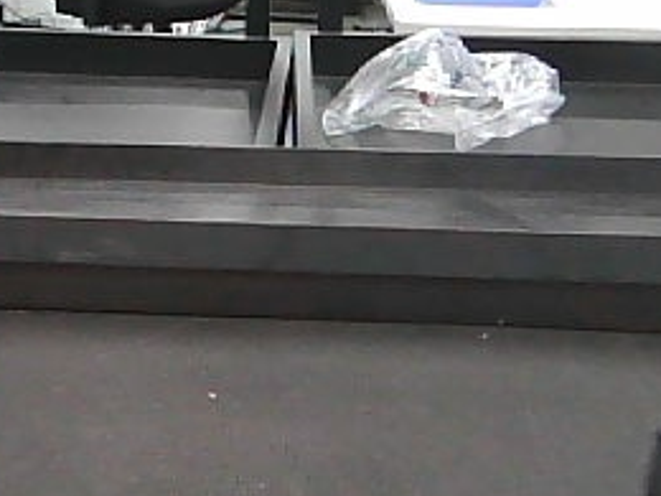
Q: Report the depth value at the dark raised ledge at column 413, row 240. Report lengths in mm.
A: The depth is 904 millimetres.
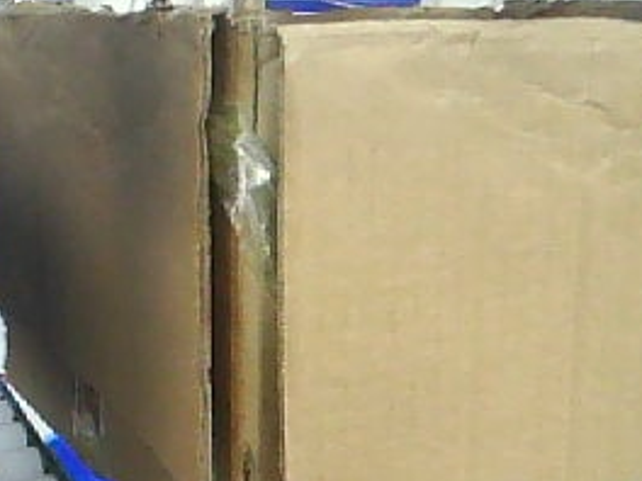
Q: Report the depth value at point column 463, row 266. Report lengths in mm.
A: The depth is 357 millimetres.
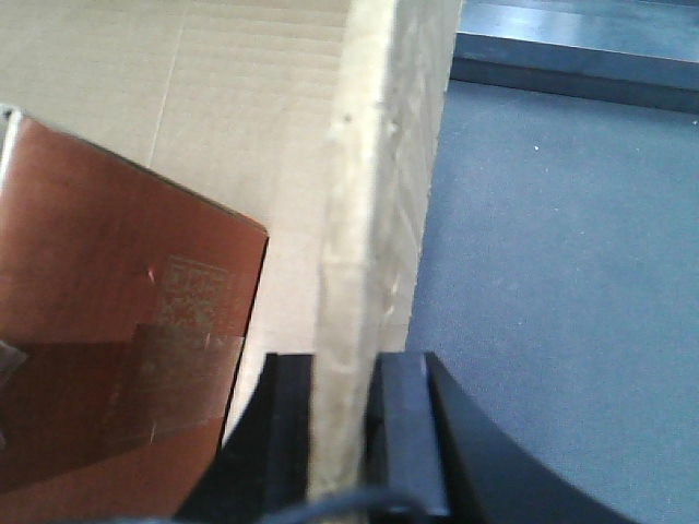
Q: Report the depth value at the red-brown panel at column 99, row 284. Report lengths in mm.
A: The depth is 150 millimetres.
